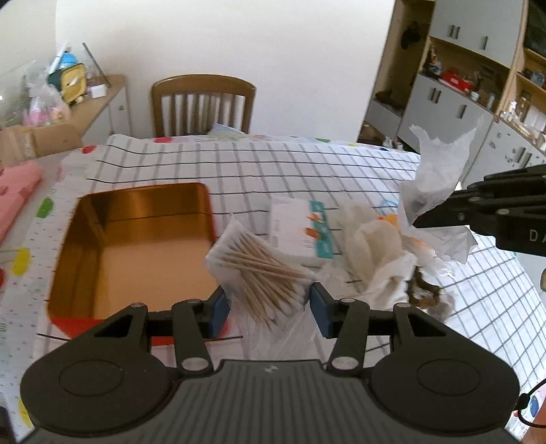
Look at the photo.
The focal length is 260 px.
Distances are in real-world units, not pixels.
If I drew a straight line from the point at (369, 127) to the point at (84, 279), how long would it be?

About 317.0 centimeters

how far past the point at (84, 279) is the point at (133, 48), depth-wise

About 52.1 centimeters

Under 90 centimeters from the camera, the point at (409, 55)? Return a boolean.

False

Along the viewing direction, how far away is the point at (185, 40)?

About 82.6 centimeters

The point at (140, 60) and the point at (402, 377): which one is nearer to the camera?

The point at (402, 377)

